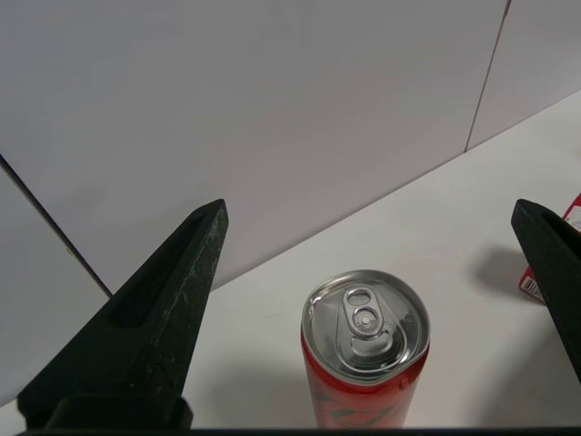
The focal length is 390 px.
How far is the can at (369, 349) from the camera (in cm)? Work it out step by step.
Real span ≈ 5.3 cm
Endpoints: (302, 349), (428, 349)
Span in pixels = 428 − 302 = 126 px
Distance = focal length × real span ÷ span in pixels = 390 × 5.3 ÷ 126 = 16.4 cm
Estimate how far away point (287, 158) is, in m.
0.32
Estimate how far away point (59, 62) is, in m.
0.19
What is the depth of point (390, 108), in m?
0.36
